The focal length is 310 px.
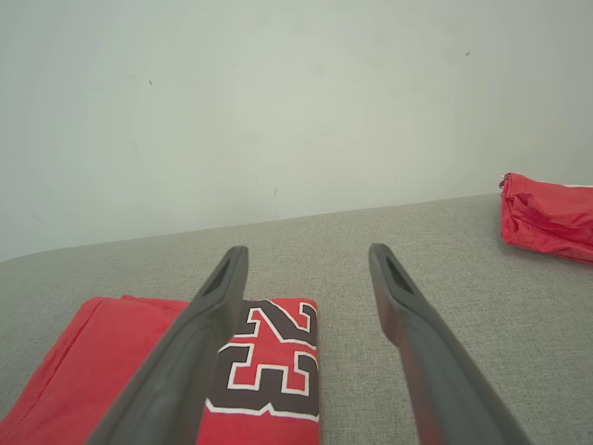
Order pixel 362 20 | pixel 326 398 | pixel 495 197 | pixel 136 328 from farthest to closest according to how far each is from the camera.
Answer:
pixel 362 20
pixel 495 197
pixel 136 328
pixel 326 398

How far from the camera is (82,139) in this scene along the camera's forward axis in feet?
2.174

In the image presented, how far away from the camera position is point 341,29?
531mm

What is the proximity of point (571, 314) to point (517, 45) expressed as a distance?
50.0 centimetres

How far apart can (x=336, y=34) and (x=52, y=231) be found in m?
0.773

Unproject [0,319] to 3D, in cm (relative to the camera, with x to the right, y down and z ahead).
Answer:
(-34.9, 11.4, 36.1)

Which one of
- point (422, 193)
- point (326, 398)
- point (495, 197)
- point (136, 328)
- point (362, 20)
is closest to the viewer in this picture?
point (326, 398)

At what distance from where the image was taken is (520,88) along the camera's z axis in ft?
1.718

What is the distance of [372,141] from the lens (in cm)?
59.3

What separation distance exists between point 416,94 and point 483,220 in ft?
0.975

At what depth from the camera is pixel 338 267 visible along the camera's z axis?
0.323m

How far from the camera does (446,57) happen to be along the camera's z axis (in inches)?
20.64

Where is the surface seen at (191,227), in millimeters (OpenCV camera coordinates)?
(-237, 11, 712)

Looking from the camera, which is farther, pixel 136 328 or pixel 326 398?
pixel 136 328

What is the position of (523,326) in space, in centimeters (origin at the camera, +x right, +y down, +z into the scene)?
(17.4, 8.0, 21.3)

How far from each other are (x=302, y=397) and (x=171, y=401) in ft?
0.466

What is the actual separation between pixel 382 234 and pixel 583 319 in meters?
0.209

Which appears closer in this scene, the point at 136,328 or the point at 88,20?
the point at 136,328

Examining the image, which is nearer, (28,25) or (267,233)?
(267,233)

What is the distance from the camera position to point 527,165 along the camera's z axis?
0.568 metres

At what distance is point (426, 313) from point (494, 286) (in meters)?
0.232

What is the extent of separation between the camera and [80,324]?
0.259 metres

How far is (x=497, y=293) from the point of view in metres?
0.247
